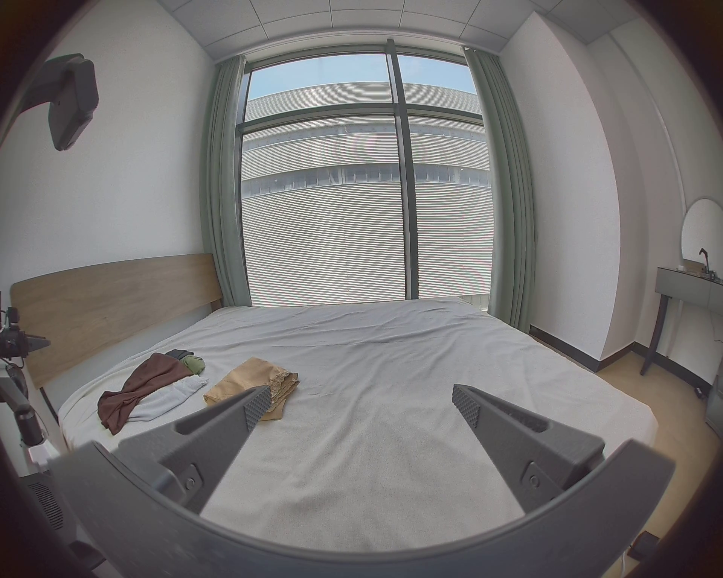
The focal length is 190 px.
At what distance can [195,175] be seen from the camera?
1164 millimetres

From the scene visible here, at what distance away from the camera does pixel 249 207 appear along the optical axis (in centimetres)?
147.1

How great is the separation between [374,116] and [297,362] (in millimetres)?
1941

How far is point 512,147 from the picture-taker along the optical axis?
1.153 meters

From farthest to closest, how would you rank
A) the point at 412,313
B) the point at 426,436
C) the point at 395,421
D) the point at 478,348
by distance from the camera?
the point at 412,313
the point at 478,348
the point at 395,421
the point at 426,436

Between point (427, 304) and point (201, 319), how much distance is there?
1.678 m

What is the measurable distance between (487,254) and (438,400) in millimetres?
1434

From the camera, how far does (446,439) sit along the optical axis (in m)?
0.332

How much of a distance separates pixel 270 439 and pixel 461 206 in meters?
1.766

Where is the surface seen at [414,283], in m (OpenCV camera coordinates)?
(0.419, -0.043, 1.494)

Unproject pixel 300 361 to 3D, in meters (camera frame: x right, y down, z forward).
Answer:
(-0.229, 0.275, 0.696)

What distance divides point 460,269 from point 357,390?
4.397 feet

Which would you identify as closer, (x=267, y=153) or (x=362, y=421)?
(x=362, y=421)

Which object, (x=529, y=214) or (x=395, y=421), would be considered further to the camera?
(x=529, y=214)

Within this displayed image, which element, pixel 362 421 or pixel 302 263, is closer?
pixel 362 421

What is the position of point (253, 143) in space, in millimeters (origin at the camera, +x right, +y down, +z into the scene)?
(-970, -1313, 1376)

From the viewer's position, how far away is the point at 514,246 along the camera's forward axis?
130.8cm

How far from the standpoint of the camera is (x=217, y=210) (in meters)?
1.280

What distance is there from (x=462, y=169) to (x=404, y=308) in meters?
1.252

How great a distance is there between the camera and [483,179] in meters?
1.348

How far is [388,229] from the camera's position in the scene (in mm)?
1545

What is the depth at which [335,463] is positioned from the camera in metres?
0.305

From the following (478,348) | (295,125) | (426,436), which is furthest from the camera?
(295,125)
